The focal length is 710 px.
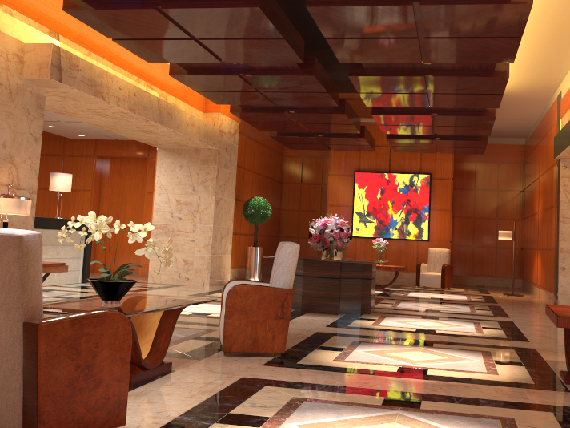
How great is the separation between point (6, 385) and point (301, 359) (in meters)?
3.10

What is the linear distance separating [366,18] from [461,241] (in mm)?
13673

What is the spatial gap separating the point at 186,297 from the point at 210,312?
378 cm

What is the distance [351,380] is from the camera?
204 inches

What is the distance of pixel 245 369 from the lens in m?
5.44

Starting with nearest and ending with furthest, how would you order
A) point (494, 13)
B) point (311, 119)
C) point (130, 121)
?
point (494, 13) → point (130, 121) → point (311, 119)

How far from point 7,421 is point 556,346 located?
5.97 metres

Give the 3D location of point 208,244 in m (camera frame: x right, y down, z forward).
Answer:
(-1.53, 0.61, 14.35)

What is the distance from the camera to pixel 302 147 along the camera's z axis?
17448 millimetres

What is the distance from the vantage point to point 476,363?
6.18 metres

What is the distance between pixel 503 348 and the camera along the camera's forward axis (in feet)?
23.7

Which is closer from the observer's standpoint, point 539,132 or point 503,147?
point 539,132

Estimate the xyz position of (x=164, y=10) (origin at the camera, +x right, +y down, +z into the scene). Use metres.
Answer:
(-1.25, -2.11, 7.29)

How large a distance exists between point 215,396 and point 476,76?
6.41m

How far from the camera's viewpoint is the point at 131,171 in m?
16.6

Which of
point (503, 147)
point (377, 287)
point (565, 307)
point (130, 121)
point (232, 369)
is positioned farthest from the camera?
point (503, 147)

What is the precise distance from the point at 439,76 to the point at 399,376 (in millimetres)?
5197

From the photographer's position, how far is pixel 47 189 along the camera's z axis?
1673 cm

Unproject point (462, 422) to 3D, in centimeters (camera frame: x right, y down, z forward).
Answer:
(101, 118, 407)

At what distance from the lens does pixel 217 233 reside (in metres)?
14.6

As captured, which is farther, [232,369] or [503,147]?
[503,147]

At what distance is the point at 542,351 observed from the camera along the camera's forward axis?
23.3 feet

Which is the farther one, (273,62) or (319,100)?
(319,100)
